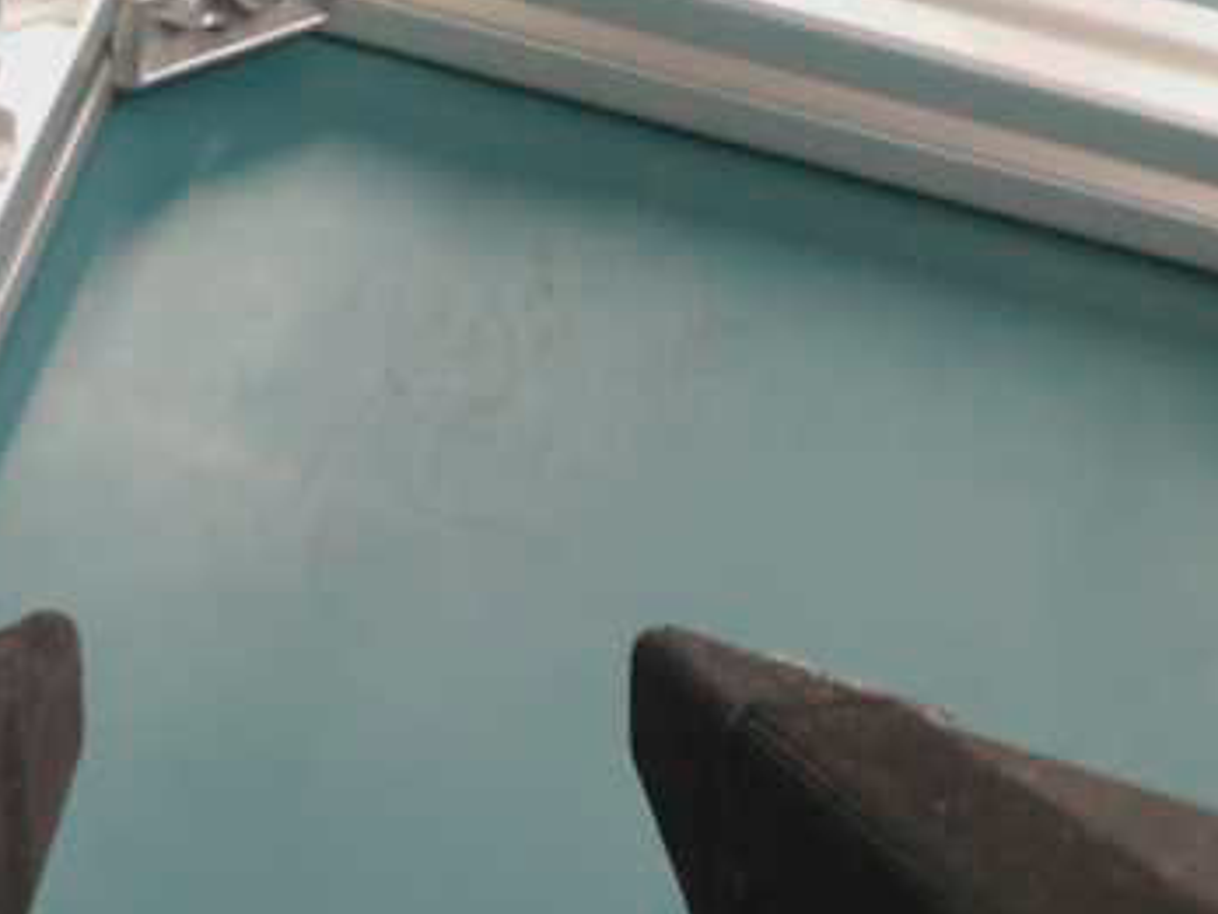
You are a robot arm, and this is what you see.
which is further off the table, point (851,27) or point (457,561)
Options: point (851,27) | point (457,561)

point (851,27)

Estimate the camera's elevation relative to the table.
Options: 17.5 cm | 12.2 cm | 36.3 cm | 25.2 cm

25.2 cm

